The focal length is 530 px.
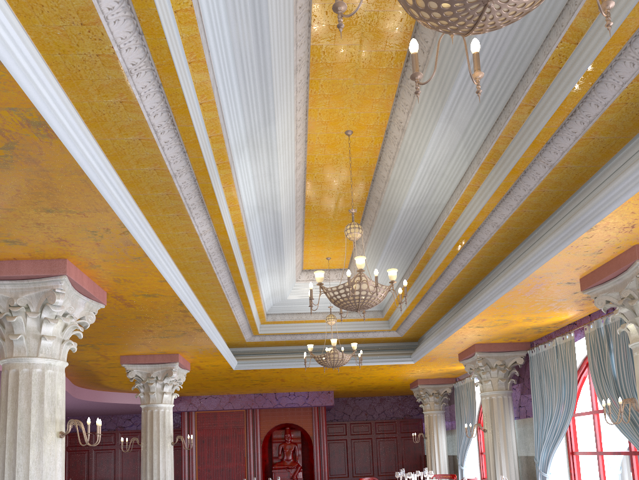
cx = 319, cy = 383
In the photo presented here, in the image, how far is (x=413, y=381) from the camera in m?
15.1

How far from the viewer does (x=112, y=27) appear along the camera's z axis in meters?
3.06

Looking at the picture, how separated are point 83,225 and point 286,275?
5333mm

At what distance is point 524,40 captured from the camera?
402cm

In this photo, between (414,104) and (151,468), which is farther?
(151,468)

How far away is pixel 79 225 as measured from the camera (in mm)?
4291

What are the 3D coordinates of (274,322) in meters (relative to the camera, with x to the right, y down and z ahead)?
(-0.94, -1.28, 11.22)

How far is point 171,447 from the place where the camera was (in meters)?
9.95

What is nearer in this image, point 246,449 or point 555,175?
point 555,175

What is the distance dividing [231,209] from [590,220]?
3641mm

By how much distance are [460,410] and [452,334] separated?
545 cm

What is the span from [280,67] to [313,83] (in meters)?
0.87

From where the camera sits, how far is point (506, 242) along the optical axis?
6523 mm

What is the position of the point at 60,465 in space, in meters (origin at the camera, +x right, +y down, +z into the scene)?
(-2.53, 0.80, 5.22)

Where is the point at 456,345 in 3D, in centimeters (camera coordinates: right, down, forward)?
(258, -71, 1008)

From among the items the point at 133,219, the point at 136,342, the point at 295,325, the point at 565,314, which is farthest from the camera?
the point at 295,325

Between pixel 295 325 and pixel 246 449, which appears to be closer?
pixel 295 325

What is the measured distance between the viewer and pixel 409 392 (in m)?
17.9

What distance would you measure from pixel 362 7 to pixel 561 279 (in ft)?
11.9

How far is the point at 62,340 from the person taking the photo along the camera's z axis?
17.6ft

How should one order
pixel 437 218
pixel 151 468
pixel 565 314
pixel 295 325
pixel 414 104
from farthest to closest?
pixel 295 325 → pixel 151 468 → pixel 565 314 → pixel 437 218 → pixel 414 104

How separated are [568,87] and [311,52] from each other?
2.26 m

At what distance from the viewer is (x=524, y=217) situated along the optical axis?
5.81 m
